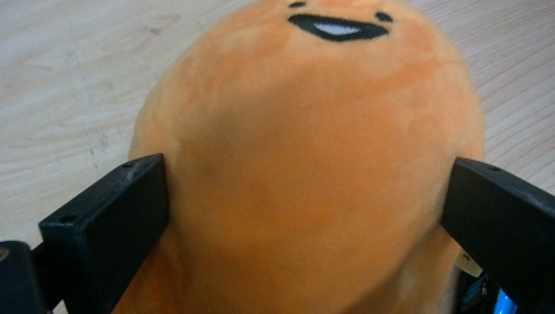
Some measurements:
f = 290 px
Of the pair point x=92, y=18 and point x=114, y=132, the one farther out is point x=92, y=18.
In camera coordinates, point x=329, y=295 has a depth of 0.09 metres.
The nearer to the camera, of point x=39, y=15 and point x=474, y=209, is point x=474, y=209.
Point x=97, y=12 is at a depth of 0.22 metres.
